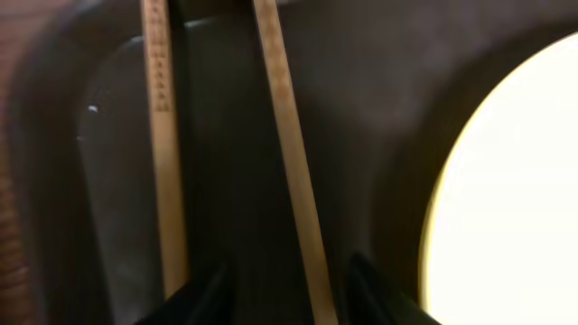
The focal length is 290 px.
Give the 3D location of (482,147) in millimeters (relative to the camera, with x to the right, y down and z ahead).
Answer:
(69, -5, 105)

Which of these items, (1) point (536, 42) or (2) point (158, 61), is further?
(1) point (536, 42)

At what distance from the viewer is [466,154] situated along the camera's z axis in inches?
4.11

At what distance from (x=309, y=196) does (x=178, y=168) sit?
42 mm

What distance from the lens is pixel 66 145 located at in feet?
0.355

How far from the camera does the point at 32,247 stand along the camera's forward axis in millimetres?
103

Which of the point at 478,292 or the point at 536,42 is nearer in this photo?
the point at 478,292

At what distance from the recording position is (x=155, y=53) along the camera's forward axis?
0.092 meters

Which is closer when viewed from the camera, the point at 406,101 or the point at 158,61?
the point at 158,61

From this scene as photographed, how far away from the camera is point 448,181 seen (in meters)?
0.103

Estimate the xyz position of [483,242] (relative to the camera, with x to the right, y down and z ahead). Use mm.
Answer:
(67, 28, 102)

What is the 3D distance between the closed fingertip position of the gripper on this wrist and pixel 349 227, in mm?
27

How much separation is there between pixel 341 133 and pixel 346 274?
51mm

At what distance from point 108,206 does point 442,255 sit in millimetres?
118

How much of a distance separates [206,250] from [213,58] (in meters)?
0.072

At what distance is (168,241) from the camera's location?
0.088m

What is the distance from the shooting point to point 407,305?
6.1 centimetres

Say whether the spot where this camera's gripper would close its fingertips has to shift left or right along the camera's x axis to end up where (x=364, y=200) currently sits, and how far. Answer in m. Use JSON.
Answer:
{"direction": "right", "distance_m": 0.028}

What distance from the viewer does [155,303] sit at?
101mm

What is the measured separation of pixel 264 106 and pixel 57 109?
0.257ft

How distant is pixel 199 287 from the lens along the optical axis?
0.068m

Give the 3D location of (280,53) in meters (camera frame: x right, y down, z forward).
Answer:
(-0.004, -0.036, 0.096)

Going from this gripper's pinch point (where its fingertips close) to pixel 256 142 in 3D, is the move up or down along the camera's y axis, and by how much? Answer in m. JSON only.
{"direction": "up", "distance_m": 0.041}

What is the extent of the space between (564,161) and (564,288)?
46mm

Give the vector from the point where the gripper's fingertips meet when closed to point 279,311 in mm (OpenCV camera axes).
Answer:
(-3, 18, 7)
